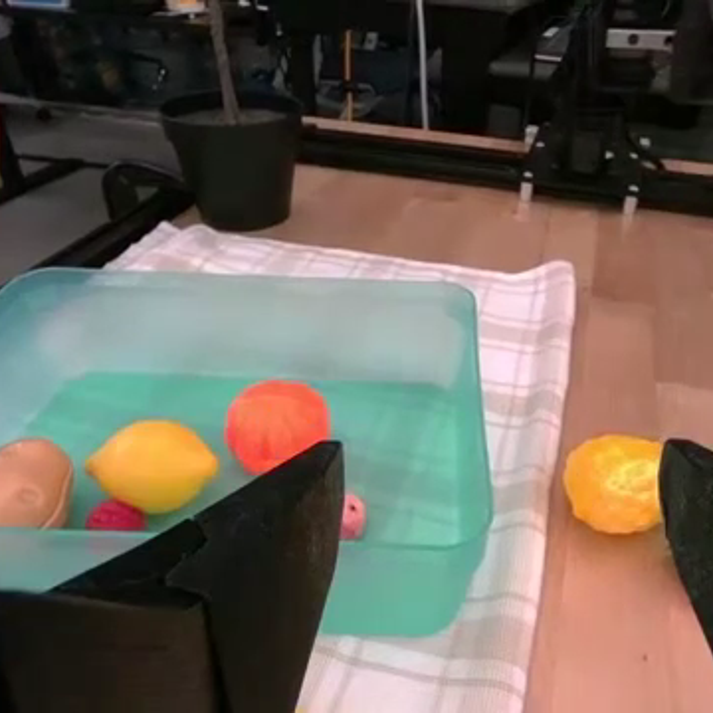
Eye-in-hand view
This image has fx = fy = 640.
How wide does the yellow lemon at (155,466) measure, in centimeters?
4.7
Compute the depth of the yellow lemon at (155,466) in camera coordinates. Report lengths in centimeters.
28.2
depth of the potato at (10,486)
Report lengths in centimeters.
26.1
